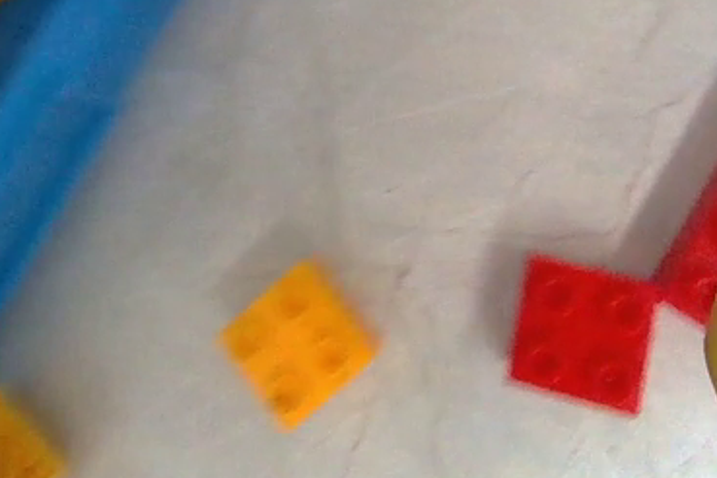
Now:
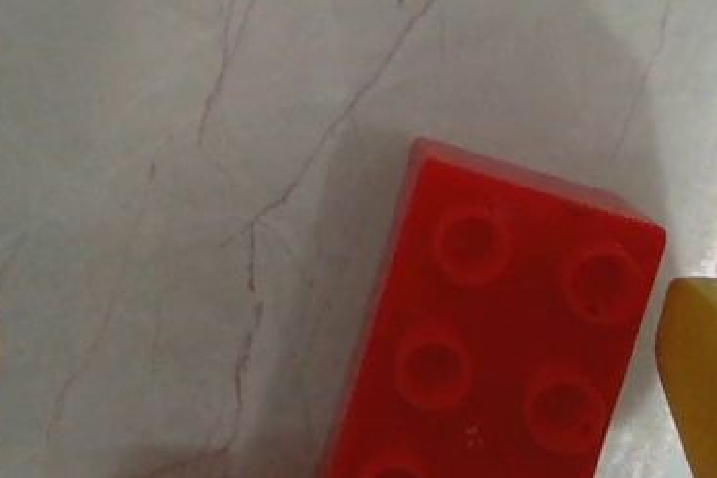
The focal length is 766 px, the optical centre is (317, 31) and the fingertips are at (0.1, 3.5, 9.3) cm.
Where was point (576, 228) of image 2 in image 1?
out of view
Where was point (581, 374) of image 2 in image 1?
out of view
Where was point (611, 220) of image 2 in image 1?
out of view
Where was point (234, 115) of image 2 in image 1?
[656, 51]
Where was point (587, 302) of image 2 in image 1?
out of view
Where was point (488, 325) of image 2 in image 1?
out of view
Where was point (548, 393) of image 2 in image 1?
out of view
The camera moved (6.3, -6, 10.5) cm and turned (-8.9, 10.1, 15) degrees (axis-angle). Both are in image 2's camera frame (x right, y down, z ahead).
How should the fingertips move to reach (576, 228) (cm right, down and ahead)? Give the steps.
Same point in image 1: out of view, so can't triangulate
Depth: about 9.4 cm
Right of the camera = (x - centre x) * depth / focal length = (576 - 317) * 9.4 / 766 = 3.2 cm
Down from the camera = (y - centre y) * depth / focal length = (228 - 31) * 9.4 / 766 = 2.4 cm
Offset = (right, down, depth) - fingertips = (3.2, 2.4, 9.4) - (0.1, 3.5, 9.3) = (3.1, -1.1, 0.1) cm
Between the fingers? maybe
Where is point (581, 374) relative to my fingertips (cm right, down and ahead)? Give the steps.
Same point in image 1: out of view, so can't triangulate
Depth: about 9.2 cm
Right of the camera = (x - centre x) * depth / focal length = (581 - 317) * 9.2 / 766 = 3.2 cm
Down from the camera = (y - centre y) * depth / focal length = (374 - 31) * 9.2 / 766 = 4.1 cm
Offset = (right, down, depth) - fingertips = (3.2, 4.1, 9.2) - (0.1, 3.5, 9.3) = (3.1, 0.6, -0.1) cm
Between the fingers? maybe
